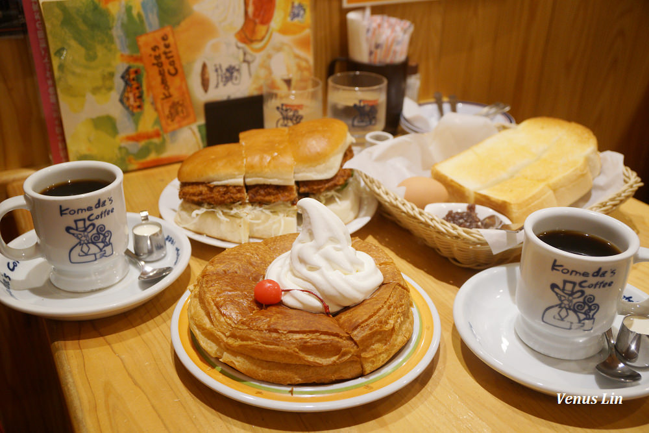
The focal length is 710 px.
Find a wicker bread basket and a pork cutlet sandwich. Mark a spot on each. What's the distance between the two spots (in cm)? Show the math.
Wicker bread basket: at (462, 237), depth: about 60.9 cm
Pork cutlet sandwich: at (267, 180), depth: about 68.5 cm
Offset across the image: about 18.1 cm
Depth offset = 68.5 - 60.9 = 7.6 cm
Distance = sqrt(offset across the image^2 + depth offset^2) = sqrt(18.1^2 + 7.6^2) = 19.6 cm
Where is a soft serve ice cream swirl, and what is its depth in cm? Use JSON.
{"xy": [324, 264], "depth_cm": 52.4}
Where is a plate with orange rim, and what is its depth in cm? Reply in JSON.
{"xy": [315, 393], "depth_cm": 49.4}
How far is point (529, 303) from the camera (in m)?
0.536
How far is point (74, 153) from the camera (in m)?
0.747
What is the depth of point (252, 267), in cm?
56.8
